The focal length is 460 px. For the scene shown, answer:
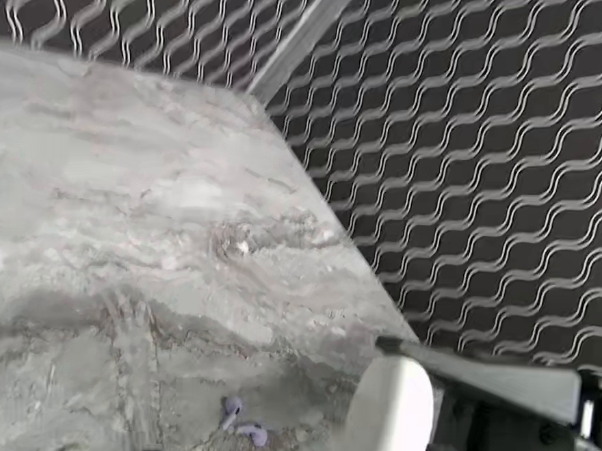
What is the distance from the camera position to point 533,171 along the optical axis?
73.1cm

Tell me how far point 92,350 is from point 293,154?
59.3cm

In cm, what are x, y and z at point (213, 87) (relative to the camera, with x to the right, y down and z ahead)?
(-16.2, -23.8, 83.7)

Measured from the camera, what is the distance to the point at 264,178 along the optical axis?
77.0 centimetres

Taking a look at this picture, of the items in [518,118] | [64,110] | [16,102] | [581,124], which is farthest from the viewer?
[518,118]

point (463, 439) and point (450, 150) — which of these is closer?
point (463, 439)

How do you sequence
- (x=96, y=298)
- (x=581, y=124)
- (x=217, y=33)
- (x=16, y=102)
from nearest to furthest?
(x=96, y=298), (x=16, y=102), (x=581, y=124), (x=217, y=33)

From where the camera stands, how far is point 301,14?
891mm

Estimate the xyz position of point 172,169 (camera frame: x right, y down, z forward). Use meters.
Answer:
(-0.172, -0.072, 0.612)

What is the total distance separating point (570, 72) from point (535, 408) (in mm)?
664

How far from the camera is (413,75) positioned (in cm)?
82.7

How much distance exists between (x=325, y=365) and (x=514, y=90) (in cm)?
50.6

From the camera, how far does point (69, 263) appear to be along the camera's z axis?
1.393ft

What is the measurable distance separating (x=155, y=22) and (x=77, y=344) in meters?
0.494

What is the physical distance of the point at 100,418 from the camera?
364 millimetres

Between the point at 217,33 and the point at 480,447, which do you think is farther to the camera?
the point at 217,33

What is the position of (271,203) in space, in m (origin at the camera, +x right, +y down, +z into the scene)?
(-0.048, -0.035, 0.740)

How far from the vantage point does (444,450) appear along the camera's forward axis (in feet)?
0.286

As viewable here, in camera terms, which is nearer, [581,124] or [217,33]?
[581,124]

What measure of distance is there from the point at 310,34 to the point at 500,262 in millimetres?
542

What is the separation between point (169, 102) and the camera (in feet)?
2.310

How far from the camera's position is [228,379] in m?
0.475

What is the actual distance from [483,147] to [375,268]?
0.942 ft
